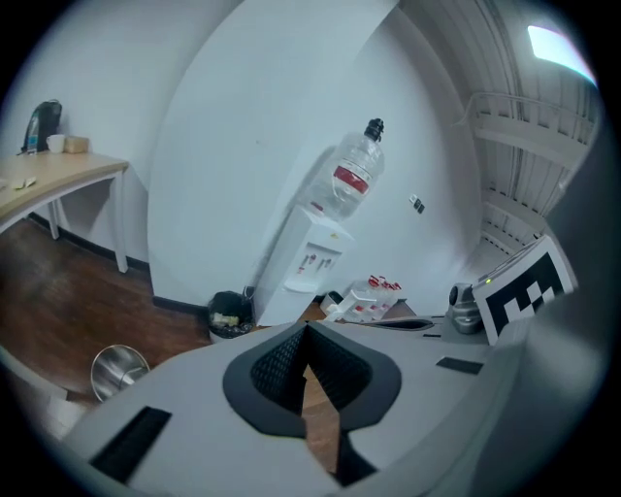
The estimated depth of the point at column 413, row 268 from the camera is 189.8 cm.
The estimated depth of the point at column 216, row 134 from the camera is 39.7 cm.
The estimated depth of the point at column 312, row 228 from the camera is 66.7 cm.
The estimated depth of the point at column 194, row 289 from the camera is 67.9 cm.
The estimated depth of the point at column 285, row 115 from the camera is 43.9 cm.
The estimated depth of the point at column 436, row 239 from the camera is 177.0 cm.
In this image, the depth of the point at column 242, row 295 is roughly 77.7 cm.
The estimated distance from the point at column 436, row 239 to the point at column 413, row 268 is 55.8 cm.
